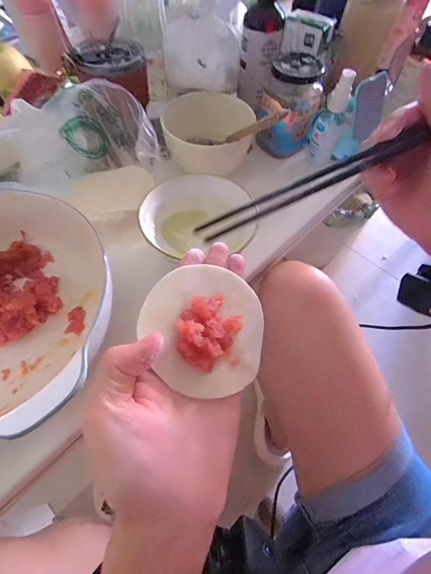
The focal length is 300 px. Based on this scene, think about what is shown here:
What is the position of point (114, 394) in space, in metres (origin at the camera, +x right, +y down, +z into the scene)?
(-0.048, 0.051, 0.141)

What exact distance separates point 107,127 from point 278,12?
0.266m

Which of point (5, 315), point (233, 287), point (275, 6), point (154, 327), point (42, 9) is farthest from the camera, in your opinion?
point (42, 9)

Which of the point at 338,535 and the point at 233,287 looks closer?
the point at 233,287

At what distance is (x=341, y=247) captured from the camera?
38.42 inches

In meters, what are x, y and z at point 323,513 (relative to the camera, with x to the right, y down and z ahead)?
(0.126, 0.265, 0.346)

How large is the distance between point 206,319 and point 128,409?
6.2 centimetres

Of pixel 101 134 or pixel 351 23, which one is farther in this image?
pixel 351 23

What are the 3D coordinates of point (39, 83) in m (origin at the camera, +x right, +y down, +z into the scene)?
(-0.249, -0.288, 0.421)

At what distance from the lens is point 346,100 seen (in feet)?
1.188

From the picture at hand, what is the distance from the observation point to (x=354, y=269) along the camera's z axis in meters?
0.981

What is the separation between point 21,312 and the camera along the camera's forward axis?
0.867 ft

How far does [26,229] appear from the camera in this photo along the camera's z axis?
31.3cm

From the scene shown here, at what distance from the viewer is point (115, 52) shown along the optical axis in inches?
14.40

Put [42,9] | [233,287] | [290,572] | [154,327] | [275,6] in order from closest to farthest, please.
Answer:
[154,327] → [233,287] → [290,572] → [275,6] → [42,9]

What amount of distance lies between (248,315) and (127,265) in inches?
6.08

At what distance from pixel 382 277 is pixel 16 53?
99.7cm

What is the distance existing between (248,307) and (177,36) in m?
0.390

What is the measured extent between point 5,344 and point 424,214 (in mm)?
371

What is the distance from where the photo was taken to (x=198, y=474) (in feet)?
0.475

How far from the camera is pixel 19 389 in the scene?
0.256m

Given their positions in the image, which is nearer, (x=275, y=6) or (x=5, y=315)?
(x=5, y=315)

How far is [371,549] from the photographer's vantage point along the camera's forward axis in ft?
0.997
